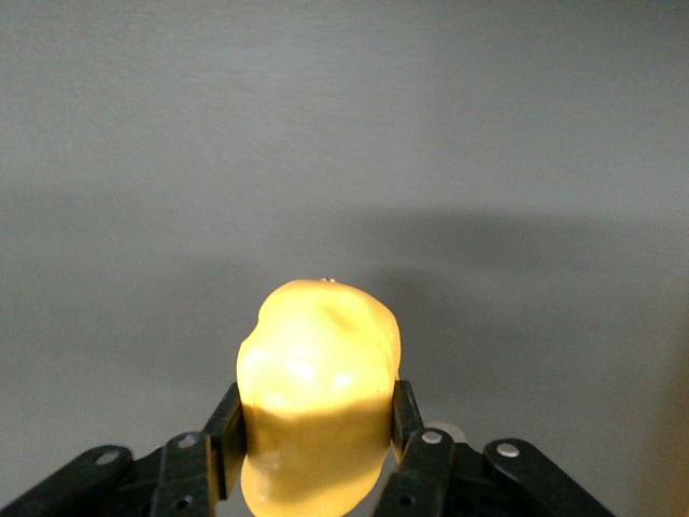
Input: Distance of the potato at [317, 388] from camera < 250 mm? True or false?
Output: True.
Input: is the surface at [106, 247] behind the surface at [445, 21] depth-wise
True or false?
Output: True.
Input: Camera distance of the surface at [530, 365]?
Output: Its depth is about 262 mm.
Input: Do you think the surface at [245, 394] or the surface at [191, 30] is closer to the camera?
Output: The surface at [245, 394] is closer to the camera.
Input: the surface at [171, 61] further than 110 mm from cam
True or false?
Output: True.
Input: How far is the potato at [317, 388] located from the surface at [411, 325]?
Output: My estimate is 141 mm.
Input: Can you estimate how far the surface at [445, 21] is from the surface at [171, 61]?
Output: I get 151 mm.
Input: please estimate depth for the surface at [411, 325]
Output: About 261 mm.
